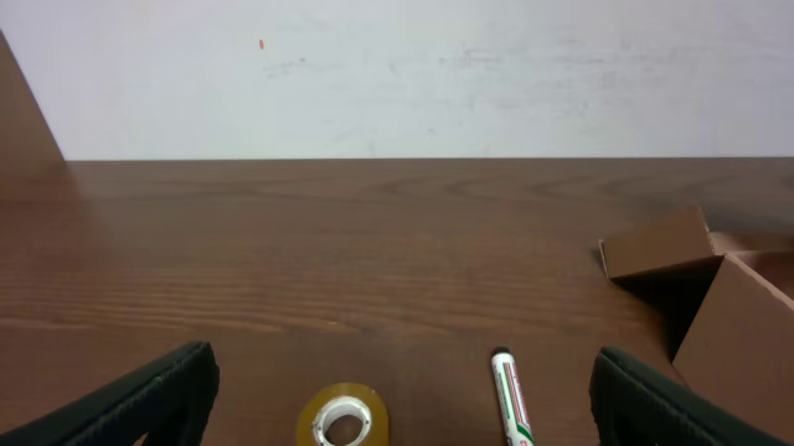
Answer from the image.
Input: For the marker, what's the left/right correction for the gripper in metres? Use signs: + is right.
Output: 0.070
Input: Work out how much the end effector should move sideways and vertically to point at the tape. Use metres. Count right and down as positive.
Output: (-0.034, 0.137)
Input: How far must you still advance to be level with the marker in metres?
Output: 0.134
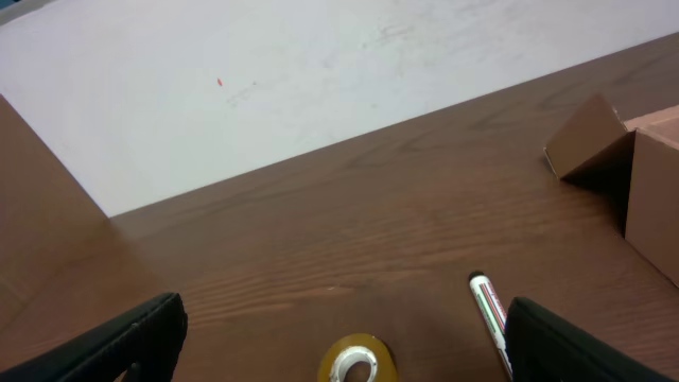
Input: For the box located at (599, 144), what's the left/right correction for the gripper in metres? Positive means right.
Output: 0.202
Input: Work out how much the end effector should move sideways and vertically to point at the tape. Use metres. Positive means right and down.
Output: (0.012, 0.142)
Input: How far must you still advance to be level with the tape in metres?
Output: 0.105
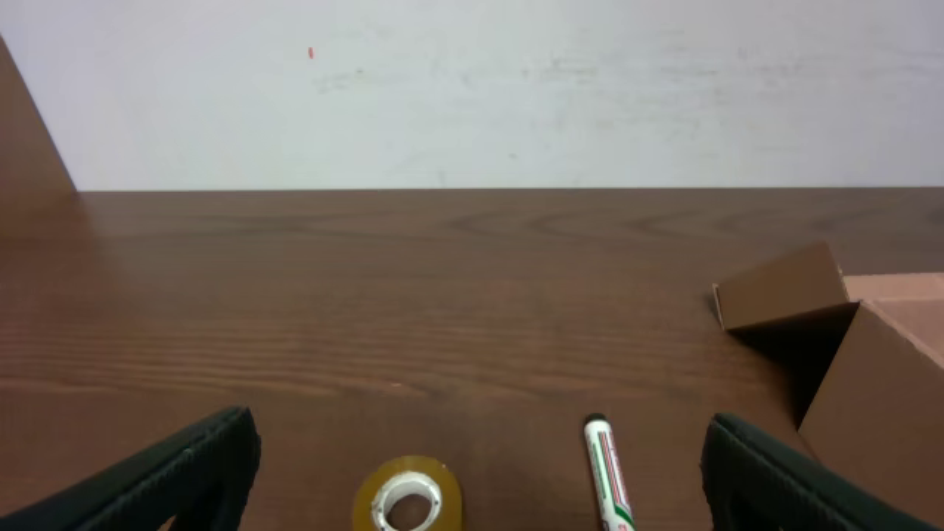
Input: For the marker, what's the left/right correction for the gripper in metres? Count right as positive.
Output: 0.070
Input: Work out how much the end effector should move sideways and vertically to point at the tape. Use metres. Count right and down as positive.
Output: (-0.034, 0.137)
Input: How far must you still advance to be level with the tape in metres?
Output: 0.107
